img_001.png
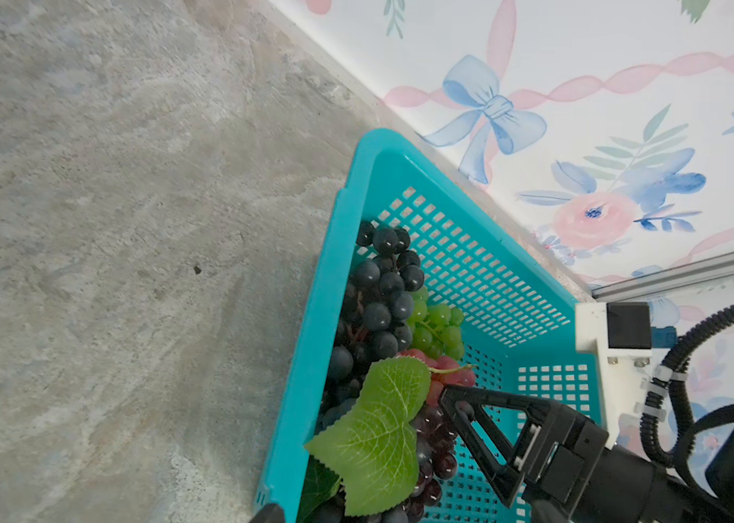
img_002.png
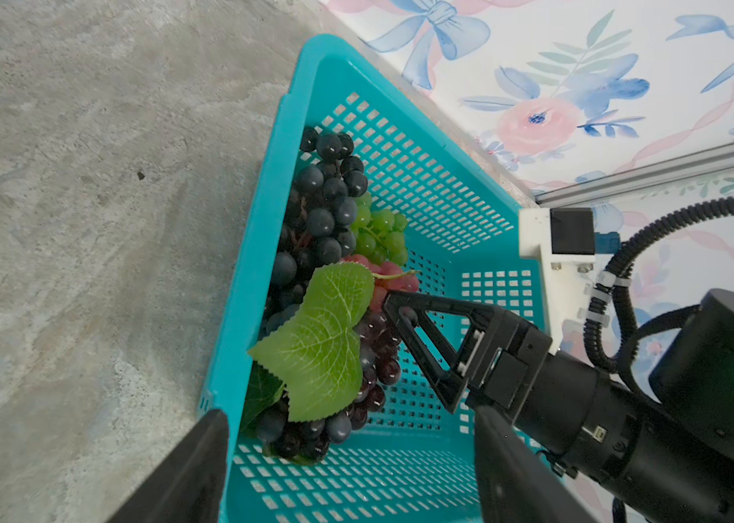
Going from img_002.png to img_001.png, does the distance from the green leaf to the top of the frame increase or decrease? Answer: increase
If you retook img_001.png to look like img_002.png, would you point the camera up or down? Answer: down
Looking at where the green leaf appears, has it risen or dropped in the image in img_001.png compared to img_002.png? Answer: dropped
